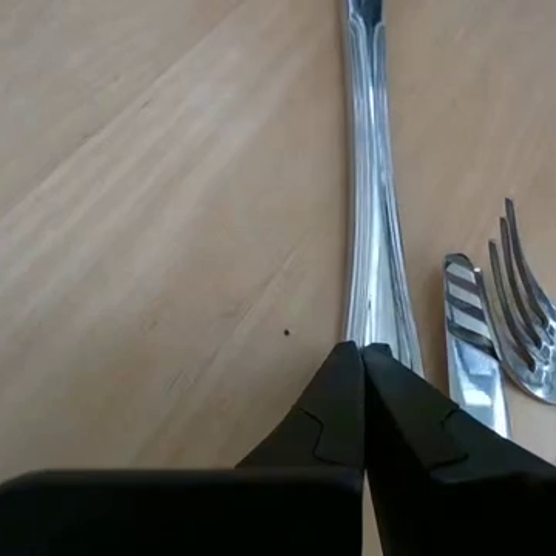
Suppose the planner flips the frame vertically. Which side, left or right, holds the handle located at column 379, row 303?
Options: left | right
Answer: right
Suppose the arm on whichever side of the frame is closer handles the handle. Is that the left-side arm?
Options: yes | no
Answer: no
